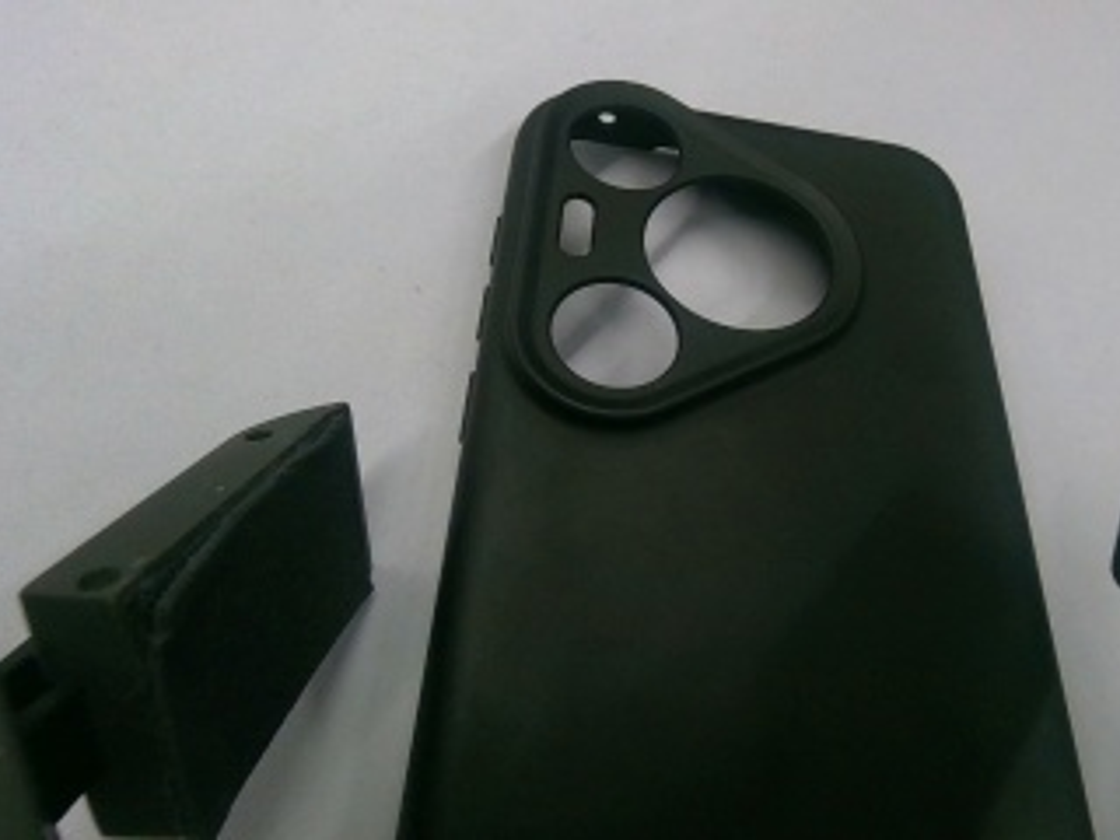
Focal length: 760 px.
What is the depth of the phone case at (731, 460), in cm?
10.4
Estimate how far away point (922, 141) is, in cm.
15.5
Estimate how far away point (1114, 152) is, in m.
0.16
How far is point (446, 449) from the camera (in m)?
0.11
